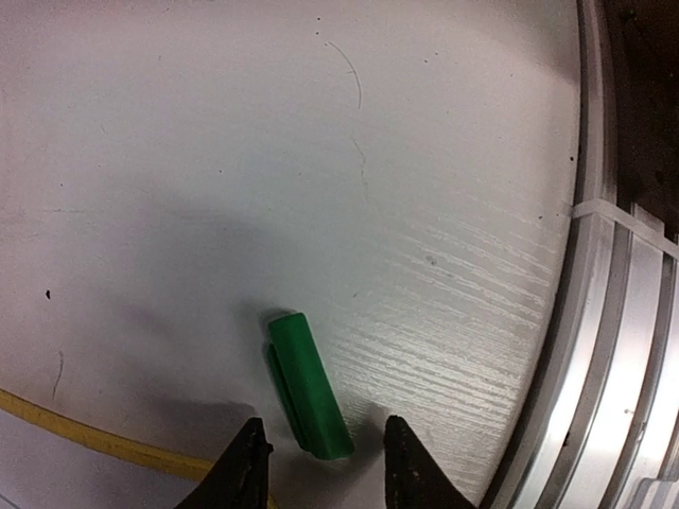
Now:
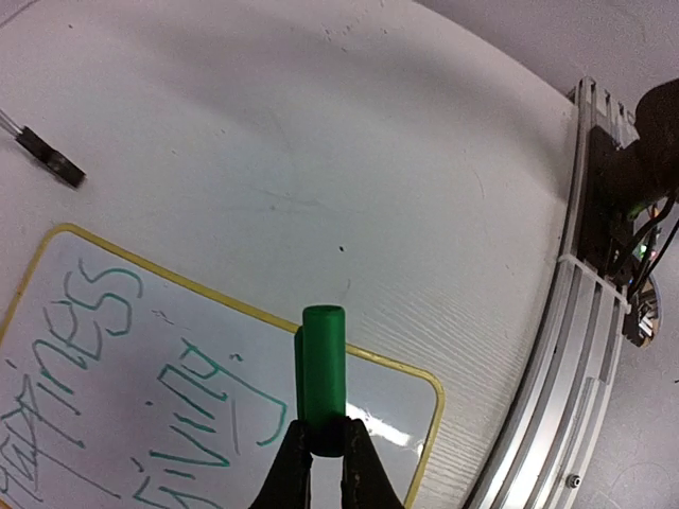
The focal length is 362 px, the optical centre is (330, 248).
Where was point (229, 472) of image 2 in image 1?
out of view
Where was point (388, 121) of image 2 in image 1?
[162, 20]
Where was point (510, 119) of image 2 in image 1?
out of view
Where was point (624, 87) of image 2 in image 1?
out of view
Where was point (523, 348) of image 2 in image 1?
[482, 454]
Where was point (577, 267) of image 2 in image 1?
[620, 228]
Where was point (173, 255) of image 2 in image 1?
out of view
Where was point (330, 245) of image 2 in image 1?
[35, 291]
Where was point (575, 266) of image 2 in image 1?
[615, 226]
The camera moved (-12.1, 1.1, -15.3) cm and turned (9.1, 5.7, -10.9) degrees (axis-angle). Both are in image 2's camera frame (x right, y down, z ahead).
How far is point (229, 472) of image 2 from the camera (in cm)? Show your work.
Match in image 1: out of view, so can't triangulate
Depth ≈ 17.8 cm
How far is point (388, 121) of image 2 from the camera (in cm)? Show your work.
Match in image 1: (162, 20)
Lens distortion: too large to triangulate
Depth ≈ 29.2 cm
